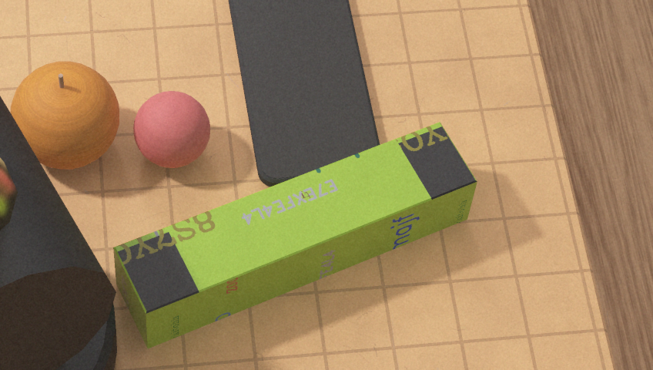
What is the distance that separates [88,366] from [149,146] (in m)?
0.139

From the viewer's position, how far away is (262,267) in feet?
2.912

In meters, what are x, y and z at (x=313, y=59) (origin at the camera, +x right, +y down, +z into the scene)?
(-0.007, -0.073, 1.000)

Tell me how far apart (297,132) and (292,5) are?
91 millimetres

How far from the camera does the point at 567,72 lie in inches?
79.06

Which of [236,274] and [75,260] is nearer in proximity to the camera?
[75,260]

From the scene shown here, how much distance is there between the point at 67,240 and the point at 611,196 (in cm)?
123.4

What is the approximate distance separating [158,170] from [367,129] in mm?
122

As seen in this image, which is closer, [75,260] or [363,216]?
[75,260]

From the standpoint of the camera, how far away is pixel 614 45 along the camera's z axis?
2.034m

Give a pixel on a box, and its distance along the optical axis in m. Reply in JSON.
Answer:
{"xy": [293, 233], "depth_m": 0.898}

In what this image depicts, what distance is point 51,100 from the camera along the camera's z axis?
0.918 m

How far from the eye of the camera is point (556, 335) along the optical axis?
36.36 inches

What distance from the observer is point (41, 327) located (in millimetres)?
782

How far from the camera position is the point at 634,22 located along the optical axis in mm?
2054

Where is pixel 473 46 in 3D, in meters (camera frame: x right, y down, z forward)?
(0.088, -0.083, 1.023)

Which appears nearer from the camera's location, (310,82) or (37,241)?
(37,241)

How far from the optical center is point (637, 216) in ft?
6.262
